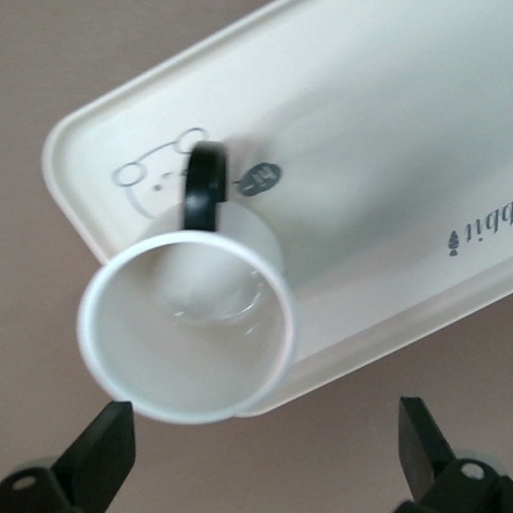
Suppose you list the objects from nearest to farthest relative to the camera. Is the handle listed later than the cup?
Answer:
No.
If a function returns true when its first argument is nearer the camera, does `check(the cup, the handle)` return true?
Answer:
No.
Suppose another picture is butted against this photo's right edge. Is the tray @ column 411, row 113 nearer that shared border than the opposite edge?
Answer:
Yes.
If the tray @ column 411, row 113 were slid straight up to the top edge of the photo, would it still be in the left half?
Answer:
No.
